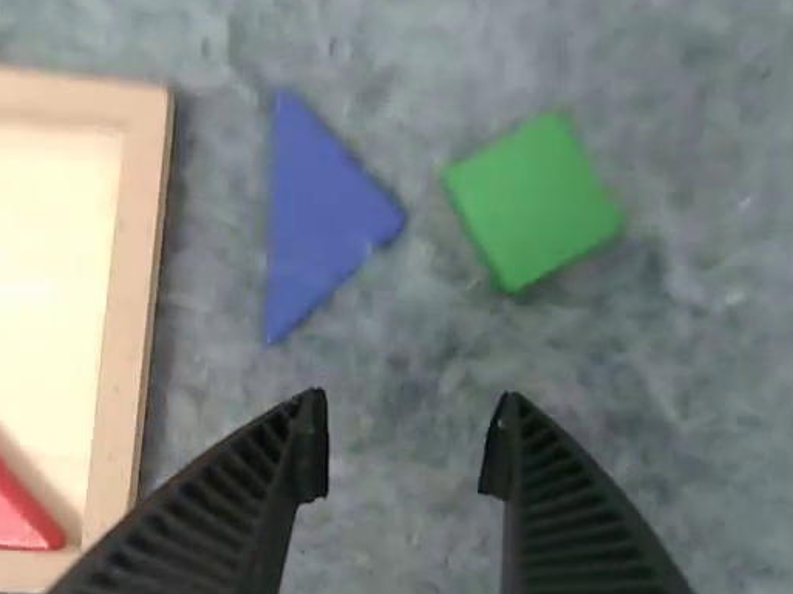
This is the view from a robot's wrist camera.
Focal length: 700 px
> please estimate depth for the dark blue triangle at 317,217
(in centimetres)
17.7 centimetres
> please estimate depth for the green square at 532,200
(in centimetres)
18.1 centimetres
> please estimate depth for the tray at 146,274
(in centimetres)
17.0 centimetres
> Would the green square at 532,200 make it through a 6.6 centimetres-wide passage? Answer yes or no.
yes
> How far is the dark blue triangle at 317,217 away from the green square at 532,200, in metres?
0.056 metres
